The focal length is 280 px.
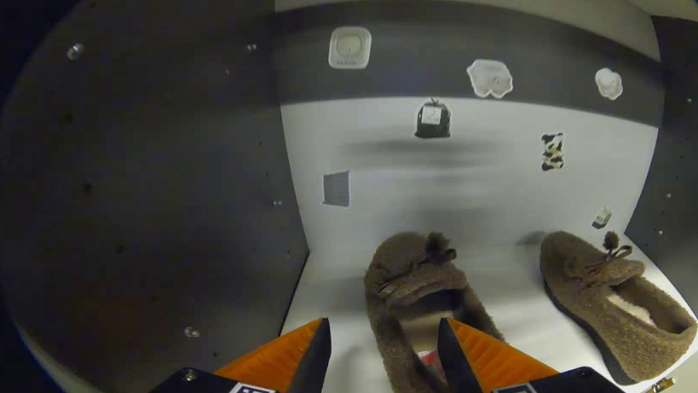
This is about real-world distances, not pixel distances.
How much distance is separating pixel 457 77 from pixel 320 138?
15.6cm

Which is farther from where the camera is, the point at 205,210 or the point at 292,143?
the point at 292,143

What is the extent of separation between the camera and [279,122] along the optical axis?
26.2 cm

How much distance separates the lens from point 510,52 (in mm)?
203

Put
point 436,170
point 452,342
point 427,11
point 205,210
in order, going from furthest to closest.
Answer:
point 436,170
point 427,11
point 205,210
point 452,342

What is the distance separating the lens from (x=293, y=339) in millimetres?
112

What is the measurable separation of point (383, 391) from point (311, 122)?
0.289 metres

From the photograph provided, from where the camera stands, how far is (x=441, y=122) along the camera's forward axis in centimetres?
25.1

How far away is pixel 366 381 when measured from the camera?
0.575 ft

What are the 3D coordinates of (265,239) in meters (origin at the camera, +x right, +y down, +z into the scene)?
(-0.075, 0.042, 0.231)

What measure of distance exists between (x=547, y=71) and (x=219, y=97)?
1.004 feet

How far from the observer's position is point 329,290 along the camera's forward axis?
283mm

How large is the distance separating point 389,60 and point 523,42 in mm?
145

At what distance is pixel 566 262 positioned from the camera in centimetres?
18.4

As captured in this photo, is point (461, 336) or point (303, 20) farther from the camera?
point (303, 20)

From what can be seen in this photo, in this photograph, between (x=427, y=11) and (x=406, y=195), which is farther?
(x=406, y=195)

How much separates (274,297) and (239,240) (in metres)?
0.081

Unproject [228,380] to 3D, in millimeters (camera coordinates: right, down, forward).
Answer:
(-43, 68, 65)

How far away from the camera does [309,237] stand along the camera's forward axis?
1.131 ft

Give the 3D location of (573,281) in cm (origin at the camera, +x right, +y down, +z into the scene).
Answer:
(19.8, 8.5, 17.1)

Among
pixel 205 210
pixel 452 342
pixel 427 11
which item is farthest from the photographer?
pixel 427 11

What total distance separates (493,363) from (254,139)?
9.14 inches

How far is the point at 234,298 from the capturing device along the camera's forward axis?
17.0cm
